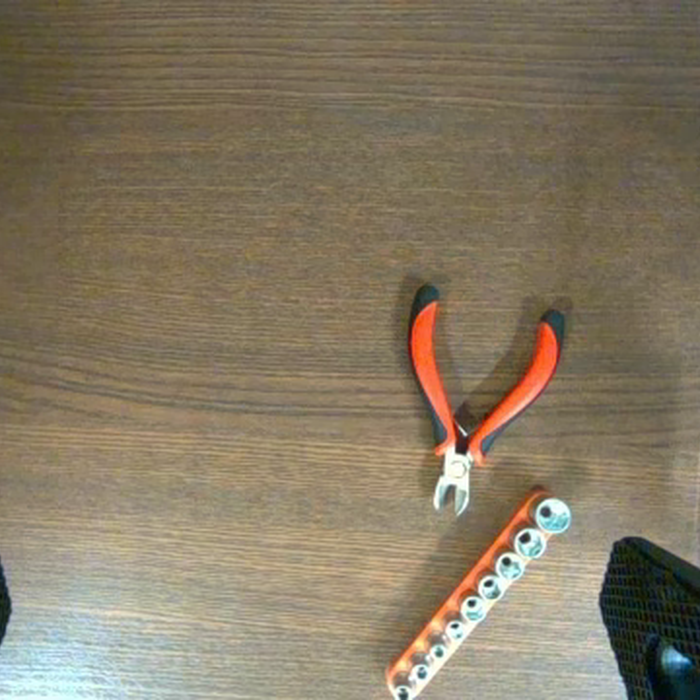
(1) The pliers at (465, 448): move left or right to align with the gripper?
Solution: Left.
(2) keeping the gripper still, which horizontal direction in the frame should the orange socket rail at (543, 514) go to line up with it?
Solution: Left.
